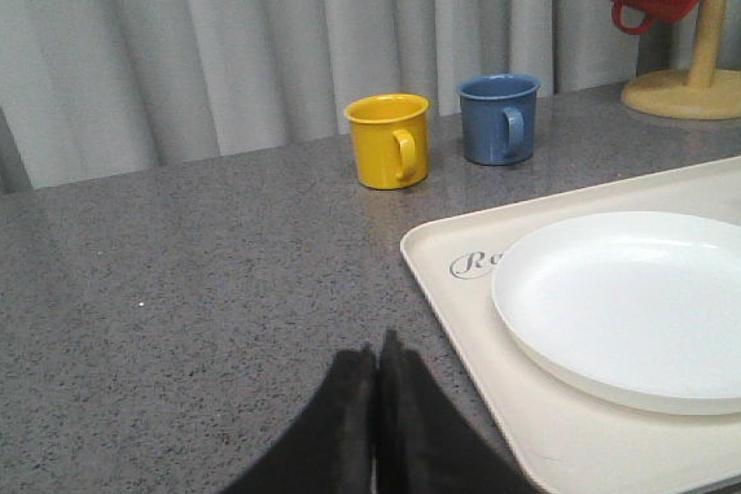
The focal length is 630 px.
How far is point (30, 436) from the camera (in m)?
0.352
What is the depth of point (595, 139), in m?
0.647
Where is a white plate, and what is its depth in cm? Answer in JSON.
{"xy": [657, 311], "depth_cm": 38.2}
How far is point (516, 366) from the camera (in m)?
0.355
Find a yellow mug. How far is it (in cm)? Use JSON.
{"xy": [389, 130], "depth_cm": 55.7}
